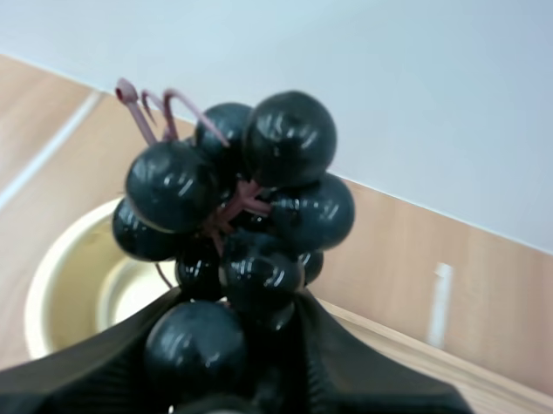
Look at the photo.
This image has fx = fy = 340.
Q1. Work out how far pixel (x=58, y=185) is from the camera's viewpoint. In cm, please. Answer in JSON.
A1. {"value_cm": 36.4}

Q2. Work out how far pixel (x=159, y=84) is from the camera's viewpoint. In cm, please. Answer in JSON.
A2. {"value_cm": 39.5}

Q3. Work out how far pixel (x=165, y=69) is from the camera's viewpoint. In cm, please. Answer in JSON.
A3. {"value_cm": 36.8}

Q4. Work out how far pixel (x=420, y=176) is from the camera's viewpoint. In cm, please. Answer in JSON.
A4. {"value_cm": 33.8}

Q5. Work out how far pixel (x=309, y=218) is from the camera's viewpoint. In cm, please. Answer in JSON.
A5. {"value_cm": 9.4}

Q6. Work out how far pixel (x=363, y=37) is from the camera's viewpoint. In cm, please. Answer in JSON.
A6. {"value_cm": 24.6}

